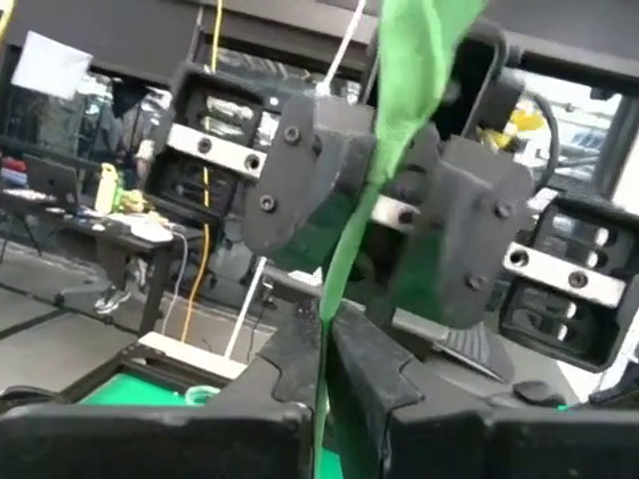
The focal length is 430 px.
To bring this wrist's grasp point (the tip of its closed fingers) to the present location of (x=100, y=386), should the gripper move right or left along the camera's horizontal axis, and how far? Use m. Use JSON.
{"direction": "left", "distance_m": 0.319}

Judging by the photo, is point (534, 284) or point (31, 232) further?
point (31, 232)

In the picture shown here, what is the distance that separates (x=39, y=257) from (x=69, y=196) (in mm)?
1520

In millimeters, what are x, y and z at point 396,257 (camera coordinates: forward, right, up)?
(152, 26, -6)

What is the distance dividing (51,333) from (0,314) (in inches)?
12.78

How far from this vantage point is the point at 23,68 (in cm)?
268.4

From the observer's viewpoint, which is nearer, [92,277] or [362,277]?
[362,277]

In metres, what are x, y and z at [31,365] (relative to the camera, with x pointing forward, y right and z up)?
(1.874, -1.333, -0.582)

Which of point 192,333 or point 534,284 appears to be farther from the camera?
point 192,333

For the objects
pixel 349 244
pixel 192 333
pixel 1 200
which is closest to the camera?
pixel 349 244

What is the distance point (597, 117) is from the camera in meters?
3.18

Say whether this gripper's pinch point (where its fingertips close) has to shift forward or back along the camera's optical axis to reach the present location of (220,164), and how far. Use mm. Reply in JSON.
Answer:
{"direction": "forward", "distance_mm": 51}

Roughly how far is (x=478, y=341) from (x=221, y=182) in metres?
1.08

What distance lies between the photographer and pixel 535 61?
307.2 cm

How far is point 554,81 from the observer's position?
3173 mm

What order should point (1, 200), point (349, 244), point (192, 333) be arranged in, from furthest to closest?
1. point (192, 333)
2. point (1, 200)
3. point (349, 244)

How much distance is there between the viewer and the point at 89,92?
321.7 cm

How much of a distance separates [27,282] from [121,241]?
1.45 m

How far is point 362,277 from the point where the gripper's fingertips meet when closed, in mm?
56

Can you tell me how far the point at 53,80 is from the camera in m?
2.81

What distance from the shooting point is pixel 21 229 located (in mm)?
3243

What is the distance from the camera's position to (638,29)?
2938 millimetres

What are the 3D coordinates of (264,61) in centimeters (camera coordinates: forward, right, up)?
(324.8, -42.4, 134.4)

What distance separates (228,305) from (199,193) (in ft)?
11.47

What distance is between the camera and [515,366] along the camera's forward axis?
1049 mm

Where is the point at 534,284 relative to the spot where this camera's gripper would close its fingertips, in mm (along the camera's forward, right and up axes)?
(49, 74, 4)

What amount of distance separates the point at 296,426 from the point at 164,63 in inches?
138.17
